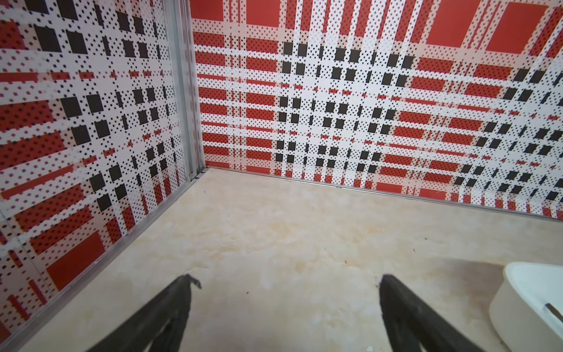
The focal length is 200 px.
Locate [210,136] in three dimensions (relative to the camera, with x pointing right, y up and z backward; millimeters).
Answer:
(-195, 95, -532)

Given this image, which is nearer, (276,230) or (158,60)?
(276,230)

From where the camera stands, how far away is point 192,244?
0.31m

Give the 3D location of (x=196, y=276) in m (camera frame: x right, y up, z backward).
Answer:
(-0.117, -0.130, -0.267)

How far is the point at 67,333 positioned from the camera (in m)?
0.20

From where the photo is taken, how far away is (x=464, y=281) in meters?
0.29

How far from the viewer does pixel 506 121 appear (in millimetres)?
439

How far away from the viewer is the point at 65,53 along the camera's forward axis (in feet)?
0.80

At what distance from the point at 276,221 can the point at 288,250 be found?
2.75 inches

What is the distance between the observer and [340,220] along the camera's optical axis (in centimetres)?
39.5

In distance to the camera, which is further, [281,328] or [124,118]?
[124,118]

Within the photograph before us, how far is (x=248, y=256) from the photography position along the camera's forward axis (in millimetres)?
300

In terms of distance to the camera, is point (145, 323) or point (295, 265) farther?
point (295, 265)

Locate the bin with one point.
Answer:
[533,298]

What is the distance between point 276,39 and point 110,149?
0.37m

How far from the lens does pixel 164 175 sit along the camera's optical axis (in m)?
0.45

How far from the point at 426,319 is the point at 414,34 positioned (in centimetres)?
49.8

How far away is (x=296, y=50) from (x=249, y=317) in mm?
456
